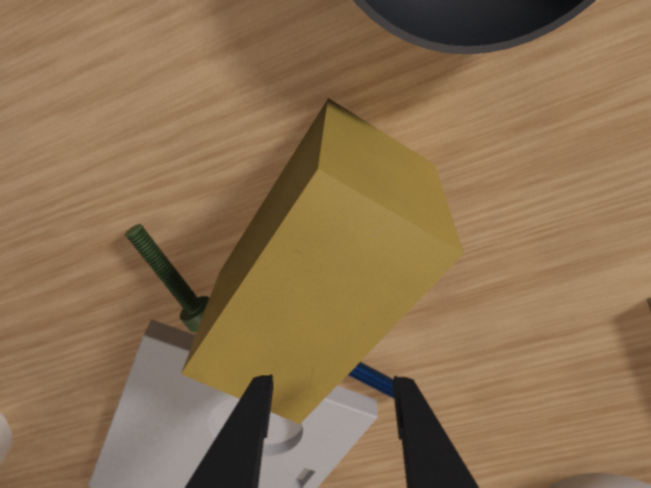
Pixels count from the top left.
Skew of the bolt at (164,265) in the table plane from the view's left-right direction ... 65 degrees
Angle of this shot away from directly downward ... 34 degrees
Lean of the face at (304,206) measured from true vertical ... 90 degrees
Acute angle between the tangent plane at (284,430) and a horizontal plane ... 0 degrees
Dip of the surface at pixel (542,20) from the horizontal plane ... 84 degrees
